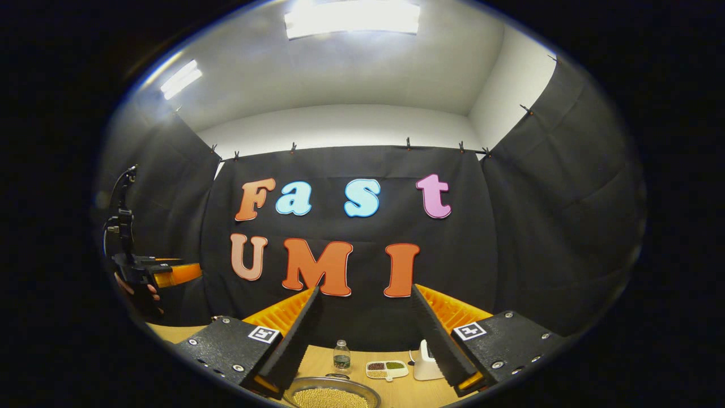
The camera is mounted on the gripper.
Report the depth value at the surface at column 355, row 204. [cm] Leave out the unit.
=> 88.3
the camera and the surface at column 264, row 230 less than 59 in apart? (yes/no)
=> yes
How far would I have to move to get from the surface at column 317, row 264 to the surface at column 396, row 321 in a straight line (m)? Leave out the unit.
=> 0.488
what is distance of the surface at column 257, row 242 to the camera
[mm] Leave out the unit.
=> 797
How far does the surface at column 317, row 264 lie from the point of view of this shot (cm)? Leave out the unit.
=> 78.8
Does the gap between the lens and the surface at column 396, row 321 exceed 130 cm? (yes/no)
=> no
